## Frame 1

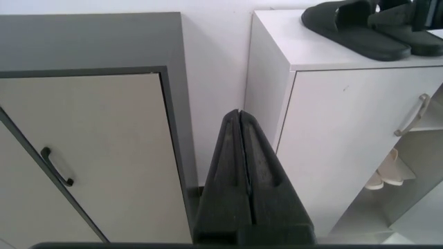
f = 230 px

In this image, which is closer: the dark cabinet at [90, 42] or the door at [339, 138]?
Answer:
The dark cabinet is nearer.
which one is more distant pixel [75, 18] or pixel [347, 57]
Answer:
Pixel [75, 18].
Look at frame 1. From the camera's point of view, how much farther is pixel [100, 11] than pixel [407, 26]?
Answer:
Estimated 135 mm.
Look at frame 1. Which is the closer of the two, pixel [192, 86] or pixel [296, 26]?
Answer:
Pixel [296, 26] is nearer the lens.
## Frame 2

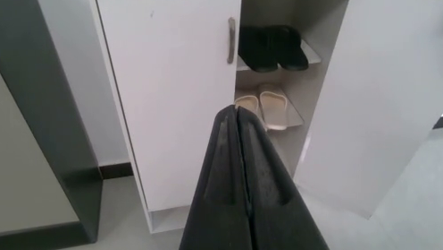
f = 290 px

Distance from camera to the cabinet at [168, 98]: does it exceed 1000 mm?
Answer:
No
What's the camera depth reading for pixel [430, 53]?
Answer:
About 560 mm from the camera.
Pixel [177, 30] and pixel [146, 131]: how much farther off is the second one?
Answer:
Roughly 126 mm farther from the camera.
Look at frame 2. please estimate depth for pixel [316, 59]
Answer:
About 700 mm from the camera.
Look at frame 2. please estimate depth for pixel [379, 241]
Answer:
Somewhere near 937 mm.
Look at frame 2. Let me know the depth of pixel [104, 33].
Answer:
475 mm from the camera.
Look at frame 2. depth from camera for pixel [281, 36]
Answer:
Close to 722 mm.
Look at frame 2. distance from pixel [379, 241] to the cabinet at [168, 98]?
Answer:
The distance is about 819 mm.
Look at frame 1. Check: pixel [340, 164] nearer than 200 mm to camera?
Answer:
No
